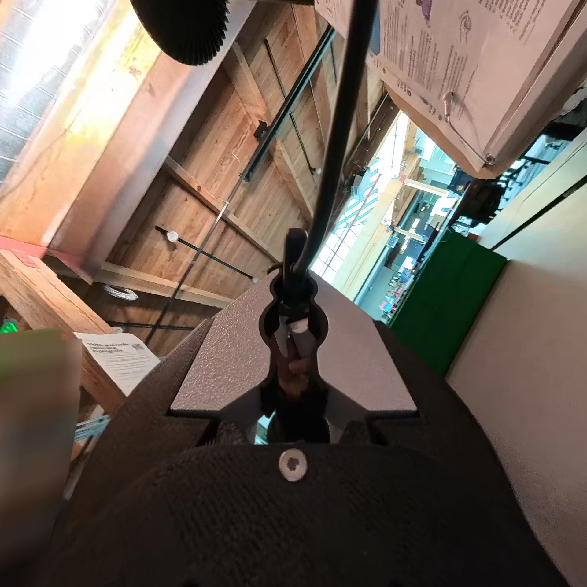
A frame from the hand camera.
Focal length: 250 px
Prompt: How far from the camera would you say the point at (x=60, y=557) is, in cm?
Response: 4.1 cm

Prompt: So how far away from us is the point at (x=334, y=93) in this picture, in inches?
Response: 170.5 in

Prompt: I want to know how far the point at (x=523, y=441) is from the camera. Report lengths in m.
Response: 0.169 m

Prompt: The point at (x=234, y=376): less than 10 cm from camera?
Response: yep

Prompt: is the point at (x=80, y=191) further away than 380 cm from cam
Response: nope

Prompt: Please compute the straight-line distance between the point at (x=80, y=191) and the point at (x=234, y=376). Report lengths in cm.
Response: 219.4 cm

